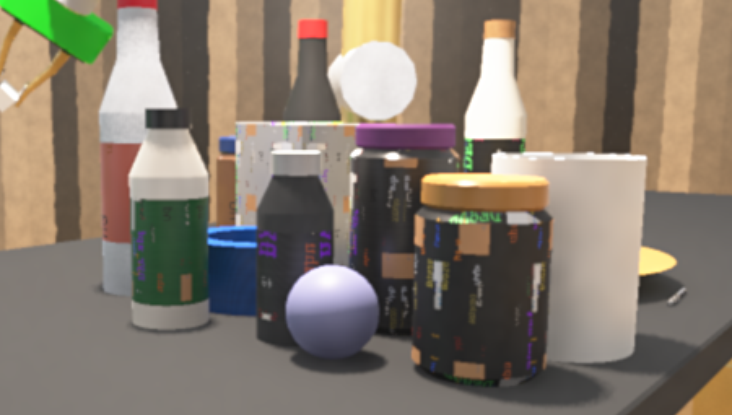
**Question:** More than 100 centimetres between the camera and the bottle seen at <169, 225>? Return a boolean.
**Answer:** false

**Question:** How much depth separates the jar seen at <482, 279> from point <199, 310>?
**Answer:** 11.7 centimetres

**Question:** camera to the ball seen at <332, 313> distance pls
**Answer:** 44.5 centimetres

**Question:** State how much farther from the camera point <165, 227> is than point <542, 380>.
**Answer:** 7.2 centimetres

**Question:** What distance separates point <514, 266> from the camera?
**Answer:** 42.0 centimetres

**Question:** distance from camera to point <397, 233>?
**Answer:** 51.4 centimetres

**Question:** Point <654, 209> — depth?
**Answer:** 134.0 centimetres

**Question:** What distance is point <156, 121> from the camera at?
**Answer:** 52.1 centimetres

